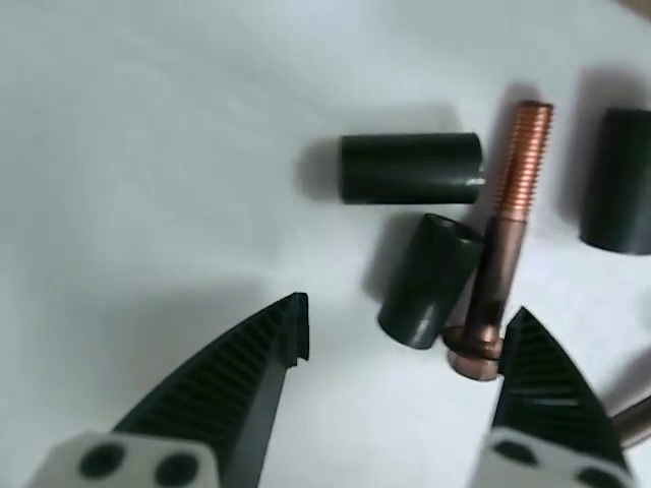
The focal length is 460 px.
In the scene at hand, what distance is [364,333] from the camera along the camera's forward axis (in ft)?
0.44

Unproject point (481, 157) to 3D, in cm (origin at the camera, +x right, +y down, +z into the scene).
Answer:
(3.3, -2.0, 10.4)

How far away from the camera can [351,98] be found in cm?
11.3

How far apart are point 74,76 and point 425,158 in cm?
9.0

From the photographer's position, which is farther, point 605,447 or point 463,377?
point 463,377

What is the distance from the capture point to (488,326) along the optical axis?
0.12 meters

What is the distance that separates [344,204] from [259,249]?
2.7cm

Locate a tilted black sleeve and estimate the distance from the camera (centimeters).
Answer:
(427, 280), 11.7 centimeters

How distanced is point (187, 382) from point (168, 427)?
0.01 metres

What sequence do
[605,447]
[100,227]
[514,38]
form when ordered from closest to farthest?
1. [605,447]
2. [514,38]
3. [100,227]

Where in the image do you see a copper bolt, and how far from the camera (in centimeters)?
(504, 234), 11.7 centimeters

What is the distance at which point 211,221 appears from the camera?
0.12 meters

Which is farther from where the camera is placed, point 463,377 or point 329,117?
point 463,377

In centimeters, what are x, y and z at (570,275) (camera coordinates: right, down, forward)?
(6.3, 0.8, 12.4)

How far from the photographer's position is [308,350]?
0.423ft

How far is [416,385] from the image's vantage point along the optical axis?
0.14 metres

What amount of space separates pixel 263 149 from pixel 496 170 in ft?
0.20

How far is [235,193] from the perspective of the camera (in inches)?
4.82

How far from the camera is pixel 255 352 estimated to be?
4.10 inches
